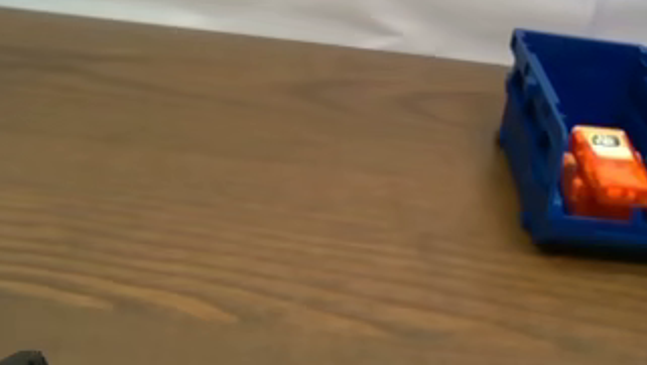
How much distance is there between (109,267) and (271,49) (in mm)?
305

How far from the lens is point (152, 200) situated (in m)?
0.40

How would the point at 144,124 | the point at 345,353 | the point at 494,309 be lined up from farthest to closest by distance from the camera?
the point at 144,124 → the point at 494,309 → the point at 345,353

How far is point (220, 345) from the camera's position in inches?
12.16

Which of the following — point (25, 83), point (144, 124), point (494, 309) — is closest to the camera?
point (494, 309)

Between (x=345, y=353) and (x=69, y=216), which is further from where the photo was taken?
(x=69, y=216)

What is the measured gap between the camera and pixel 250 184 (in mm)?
417

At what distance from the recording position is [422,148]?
473mm

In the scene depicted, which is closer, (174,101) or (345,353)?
(345,353)

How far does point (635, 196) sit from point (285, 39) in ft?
1.17

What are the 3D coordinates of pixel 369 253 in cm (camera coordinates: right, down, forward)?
(2.7, 4.0, 37.2)

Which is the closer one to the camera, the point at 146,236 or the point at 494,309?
the point at 494,309

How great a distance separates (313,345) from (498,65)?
15.58 inches

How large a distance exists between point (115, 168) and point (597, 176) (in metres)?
0.30

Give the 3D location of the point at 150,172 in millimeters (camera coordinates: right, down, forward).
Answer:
(-109, -7, 418)

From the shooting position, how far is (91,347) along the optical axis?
30.2 cm

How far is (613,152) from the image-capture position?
1.304 ft

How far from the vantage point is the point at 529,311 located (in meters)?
0.34

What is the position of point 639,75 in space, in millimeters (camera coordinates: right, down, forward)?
(228, -77, 456)

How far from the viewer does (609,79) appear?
0.48m

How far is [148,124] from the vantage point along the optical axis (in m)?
0.47

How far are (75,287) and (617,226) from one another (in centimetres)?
29.0

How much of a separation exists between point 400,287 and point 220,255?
0.10 m
